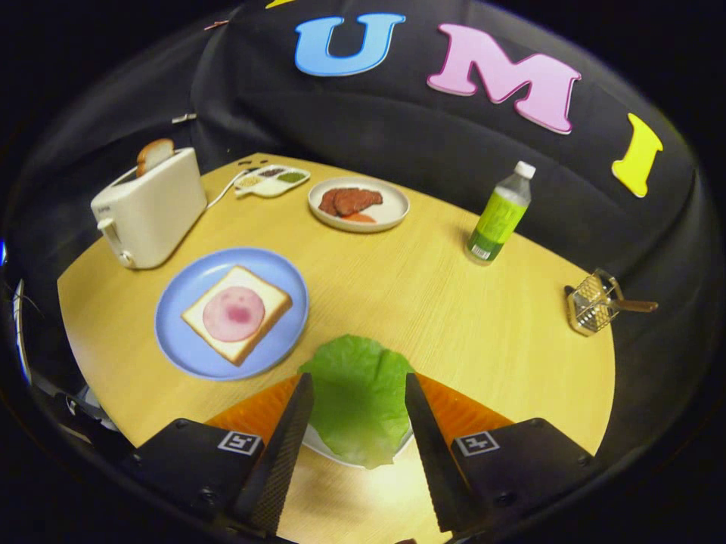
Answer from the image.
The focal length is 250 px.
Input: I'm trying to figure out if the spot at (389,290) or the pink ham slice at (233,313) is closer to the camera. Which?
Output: The pink ham slice at (233,313).
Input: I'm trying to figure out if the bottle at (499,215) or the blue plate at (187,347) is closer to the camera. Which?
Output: The blue plate.
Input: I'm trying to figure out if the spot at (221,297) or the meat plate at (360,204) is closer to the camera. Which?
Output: The spot at (221,297).
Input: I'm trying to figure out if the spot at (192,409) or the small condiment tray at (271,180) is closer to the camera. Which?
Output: The spot at (192,409).
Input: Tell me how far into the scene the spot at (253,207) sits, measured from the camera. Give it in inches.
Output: ~18.2 in.
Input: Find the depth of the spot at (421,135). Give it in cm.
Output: ~51.4 cm.
